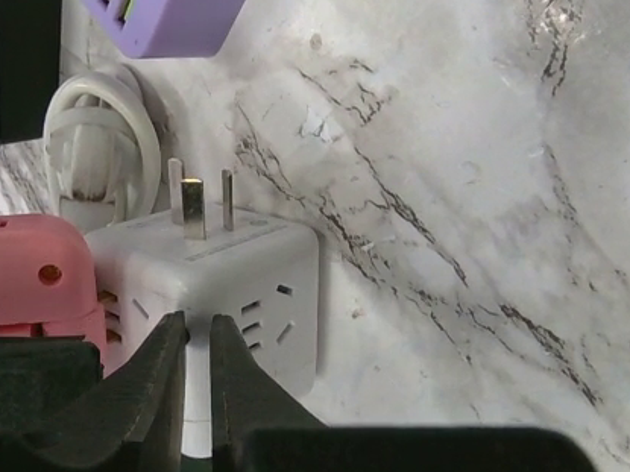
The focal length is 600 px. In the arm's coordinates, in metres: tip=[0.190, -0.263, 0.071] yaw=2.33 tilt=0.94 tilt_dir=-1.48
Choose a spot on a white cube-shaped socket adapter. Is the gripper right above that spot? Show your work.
White cube-shaped socket adapter: pixel (246, 264)
Spot straight below the gripper: (199, 328)
Offset right in the image ≈ -0.003 m
Offset up in the image ≈ 0.011 m
Image right, in the arm's axes = (cos(yaw), sin(yaw)) = (cos(2.33), sin(2.33)) = (-0.688, 0.725)
Image up, in the arm's axes = (-sin(yaw), cos(yaw)) = (-0.725, -0.688)
Move = offset right · image right + offset up · image up = -0.003 · (-0.688, 0.725) + 0.011 · (-0.725, -0.688) = (-0.006, -0.010) m
New position = tip + move = (0.190, -0.263) + (-0.006, -0.010) = (0.184, -0.273) m
Length of the move = √((-0.006)² + (-0.010)²) = 0.012 m
Lined up (within 0.02 m)? 0.012 < 0.02, so yes
